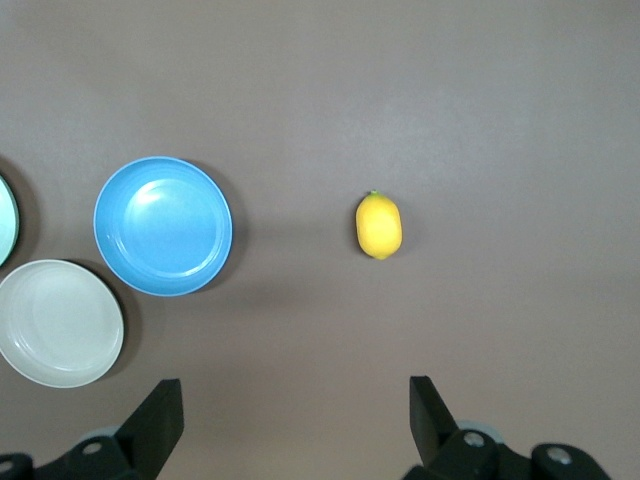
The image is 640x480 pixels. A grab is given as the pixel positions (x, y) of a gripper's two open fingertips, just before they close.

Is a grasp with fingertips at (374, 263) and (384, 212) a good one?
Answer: No

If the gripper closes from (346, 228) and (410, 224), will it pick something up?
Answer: Yes

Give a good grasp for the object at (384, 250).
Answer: [[349, 226], [407, 222]]

